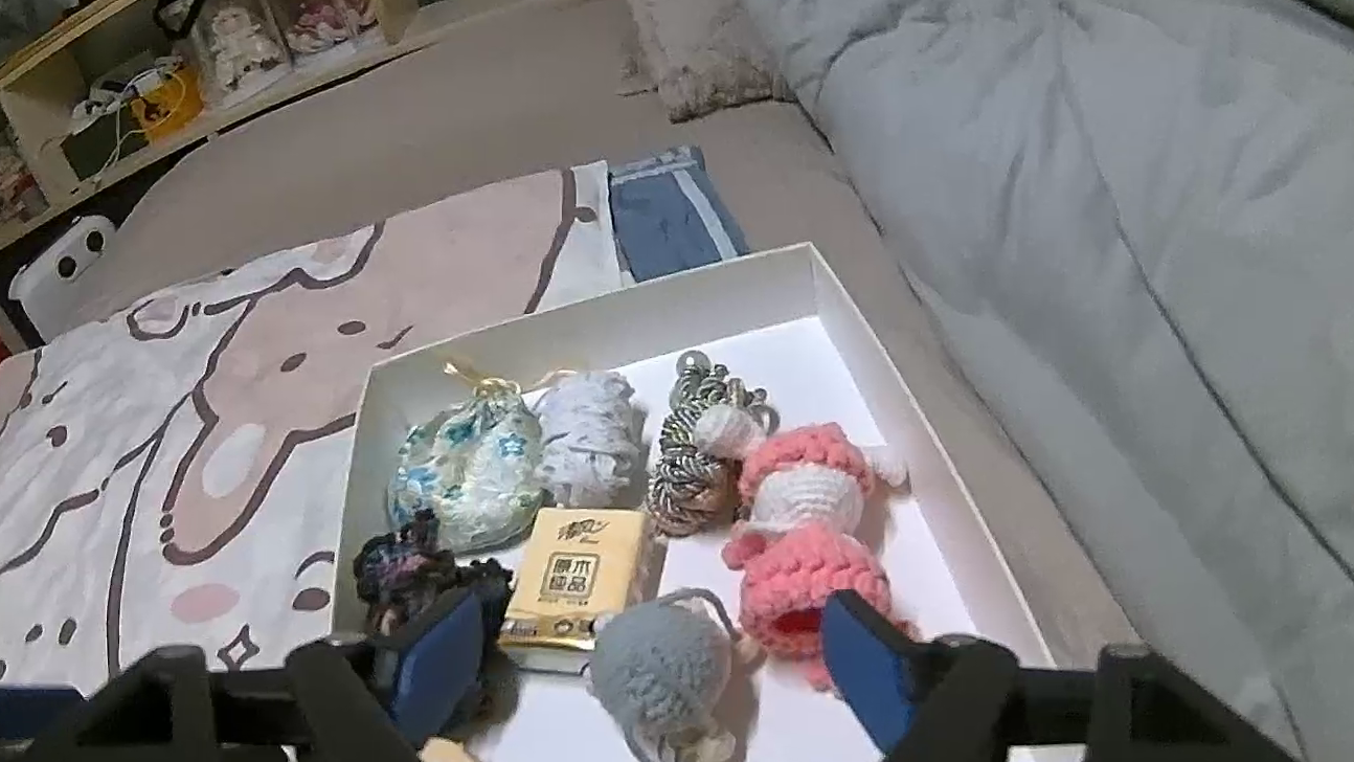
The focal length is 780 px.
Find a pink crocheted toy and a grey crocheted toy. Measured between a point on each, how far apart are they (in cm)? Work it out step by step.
Pink crocheted toy: pixel (807, 486), depth ≈ 31.2 cm
Grey crocheted toy: pixel (661, 665), depth ≈ 26.0 cm
Difference across the image ≈ 8.3 cm
Depth difference = 31.2 - 26.0 = 5.2 cm
Straight-line distance = sqrt(difference across the image^2 + depth difference^2) = sqrt(8.3^2 + 5.2^2) = 9.8 cm
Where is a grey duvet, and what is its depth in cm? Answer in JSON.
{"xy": [1155, 131], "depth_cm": 32.2}
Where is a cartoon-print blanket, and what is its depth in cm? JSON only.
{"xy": [150, 480], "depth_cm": 47.9}
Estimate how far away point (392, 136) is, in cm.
84.8
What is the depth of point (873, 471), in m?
0.352
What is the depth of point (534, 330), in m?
0.441
